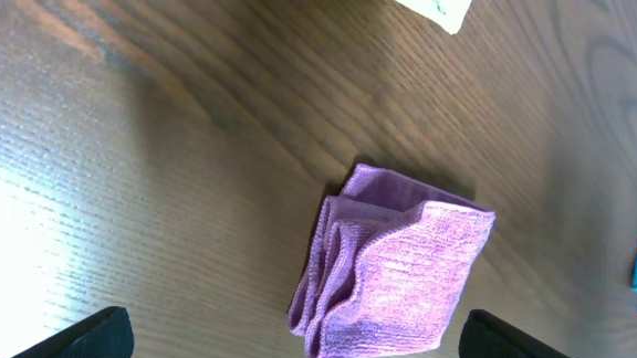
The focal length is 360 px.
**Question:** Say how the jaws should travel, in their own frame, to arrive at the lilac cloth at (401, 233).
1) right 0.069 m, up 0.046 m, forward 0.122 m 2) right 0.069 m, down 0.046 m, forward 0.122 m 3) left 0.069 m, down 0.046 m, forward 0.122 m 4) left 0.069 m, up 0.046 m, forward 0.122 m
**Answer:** 2)

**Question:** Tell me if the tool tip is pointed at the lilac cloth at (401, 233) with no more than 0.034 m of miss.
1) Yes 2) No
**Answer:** 2)

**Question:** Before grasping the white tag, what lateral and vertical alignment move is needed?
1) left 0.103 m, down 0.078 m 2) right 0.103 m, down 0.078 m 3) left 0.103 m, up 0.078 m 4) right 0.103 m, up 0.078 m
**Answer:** 4)

